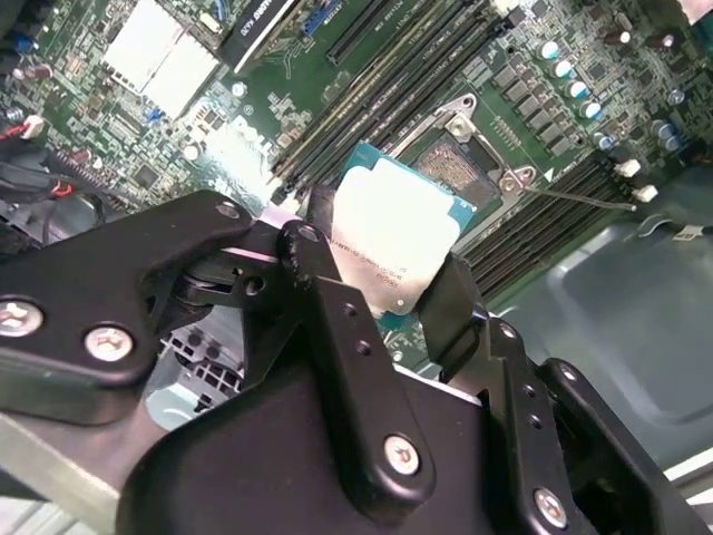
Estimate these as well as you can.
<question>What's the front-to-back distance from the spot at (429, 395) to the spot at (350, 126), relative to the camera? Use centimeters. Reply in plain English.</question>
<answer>Around 15.8 cm deeper.</answer>
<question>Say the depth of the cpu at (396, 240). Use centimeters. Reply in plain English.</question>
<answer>Depth: 14.3 cm.</answer>
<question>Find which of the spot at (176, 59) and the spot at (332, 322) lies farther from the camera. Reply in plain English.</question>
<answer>The spot at (176, 59) lies farther out.</answer>
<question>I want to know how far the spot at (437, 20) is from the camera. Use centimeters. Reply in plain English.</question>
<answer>The camera is 22.2 cm from the spot at (437, 20).</answer>
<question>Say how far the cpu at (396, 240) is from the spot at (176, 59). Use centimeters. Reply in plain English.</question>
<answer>roughly 16.6 cm</answer>
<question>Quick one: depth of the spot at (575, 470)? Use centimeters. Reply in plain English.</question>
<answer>The spot at (575, 470) sits about 9.9 cm away.</answer>
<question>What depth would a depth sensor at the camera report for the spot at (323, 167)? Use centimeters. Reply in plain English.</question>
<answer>About 25.8 cm.</answer>
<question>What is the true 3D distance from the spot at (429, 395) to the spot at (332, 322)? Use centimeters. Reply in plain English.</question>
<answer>The distance is about 2.6 cm.</answer>
